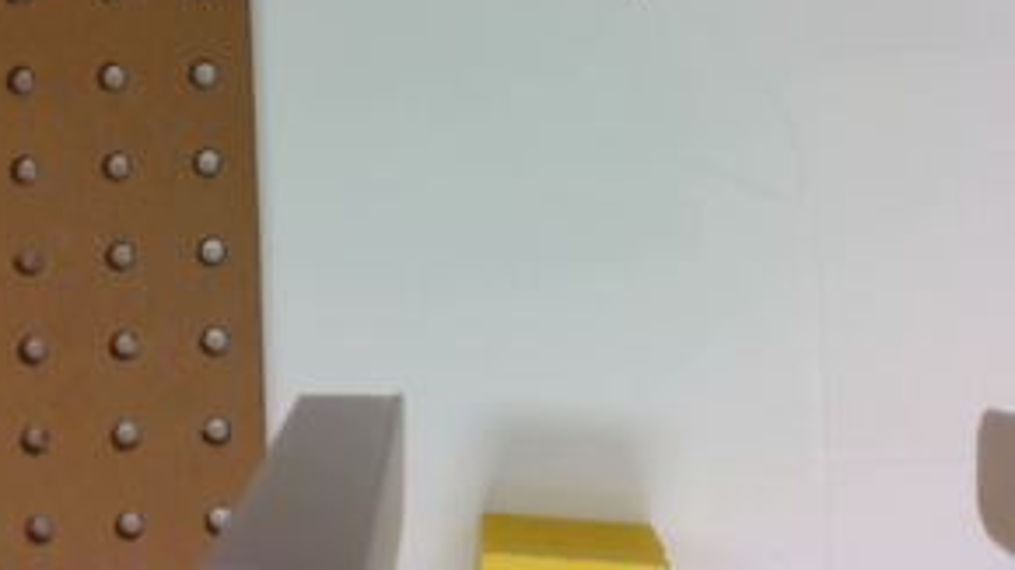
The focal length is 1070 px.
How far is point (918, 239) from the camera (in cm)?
30.7
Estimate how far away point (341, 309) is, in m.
0.306
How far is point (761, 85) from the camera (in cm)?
30.8
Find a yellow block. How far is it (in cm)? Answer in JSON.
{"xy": [572, 540], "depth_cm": 29.0}
